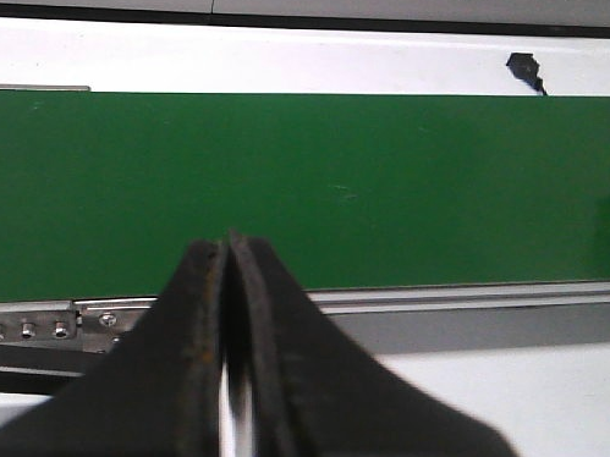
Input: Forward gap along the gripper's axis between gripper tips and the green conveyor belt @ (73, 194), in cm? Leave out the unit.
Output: 20.0
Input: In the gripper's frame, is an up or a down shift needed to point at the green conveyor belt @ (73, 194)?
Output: down
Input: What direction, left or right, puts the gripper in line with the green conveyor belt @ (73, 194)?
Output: left
